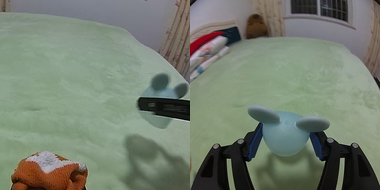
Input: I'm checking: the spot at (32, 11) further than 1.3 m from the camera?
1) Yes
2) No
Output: 1)
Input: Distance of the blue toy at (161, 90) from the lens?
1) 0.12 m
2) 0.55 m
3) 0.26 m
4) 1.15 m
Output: 3)
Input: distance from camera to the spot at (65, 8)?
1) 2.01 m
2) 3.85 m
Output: 1)
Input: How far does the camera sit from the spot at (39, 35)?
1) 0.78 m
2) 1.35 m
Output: 1)
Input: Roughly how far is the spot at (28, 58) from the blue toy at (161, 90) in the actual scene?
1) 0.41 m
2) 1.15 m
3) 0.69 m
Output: 1)
